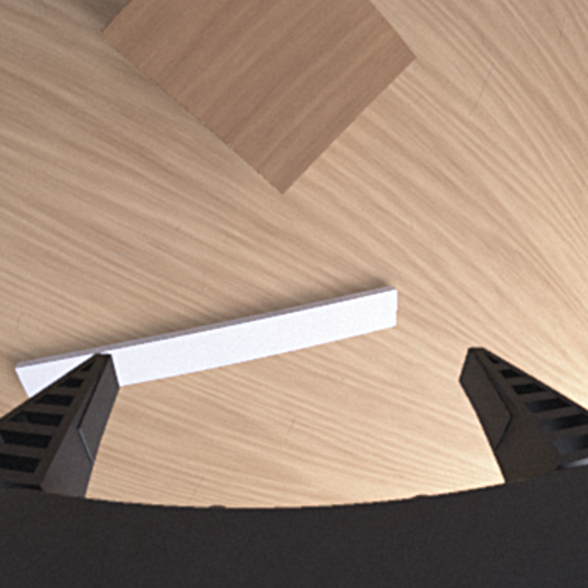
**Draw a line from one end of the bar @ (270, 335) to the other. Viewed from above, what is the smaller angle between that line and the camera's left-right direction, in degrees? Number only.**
5

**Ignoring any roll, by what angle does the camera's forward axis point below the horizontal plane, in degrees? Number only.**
59

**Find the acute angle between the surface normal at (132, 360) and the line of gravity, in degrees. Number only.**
0

